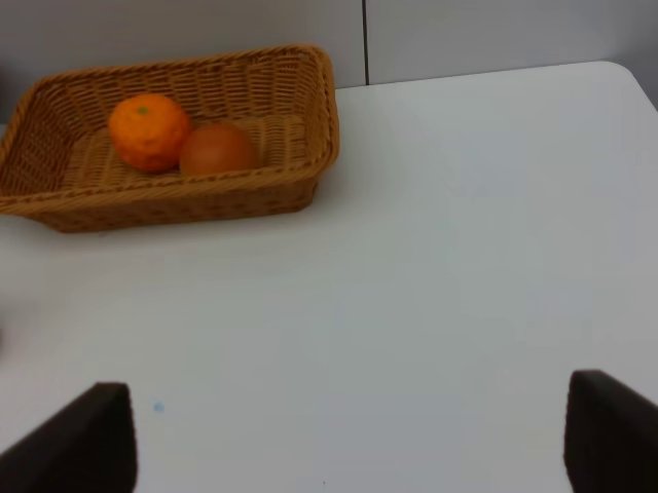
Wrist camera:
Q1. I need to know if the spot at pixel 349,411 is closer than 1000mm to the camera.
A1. yes

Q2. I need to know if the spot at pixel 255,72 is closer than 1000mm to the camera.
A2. yes

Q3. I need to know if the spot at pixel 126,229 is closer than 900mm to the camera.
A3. yes

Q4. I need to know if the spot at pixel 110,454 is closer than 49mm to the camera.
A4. no

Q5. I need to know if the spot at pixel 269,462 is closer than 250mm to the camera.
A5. no

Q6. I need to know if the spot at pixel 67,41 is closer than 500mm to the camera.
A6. no

